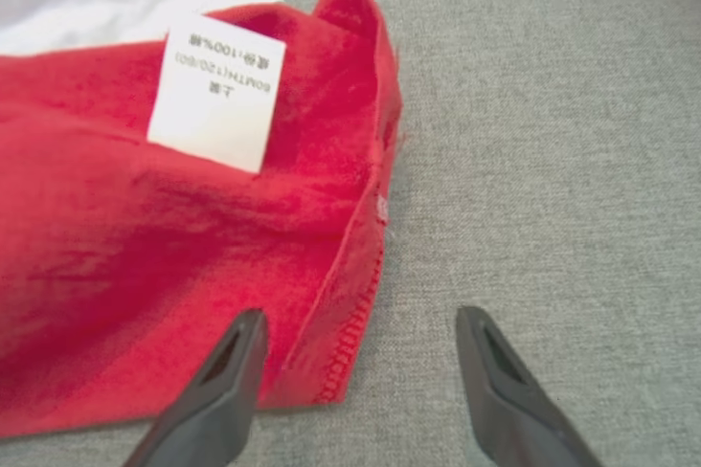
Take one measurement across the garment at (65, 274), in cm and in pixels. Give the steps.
Physical span ≈ 12.1 cm
Opposite edges: (65, 2), (65, 428)
Span in pixels = 428 - 2 = 426 px
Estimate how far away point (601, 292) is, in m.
0.134
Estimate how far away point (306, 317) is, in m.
0.114
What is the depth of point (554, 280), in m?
0.136
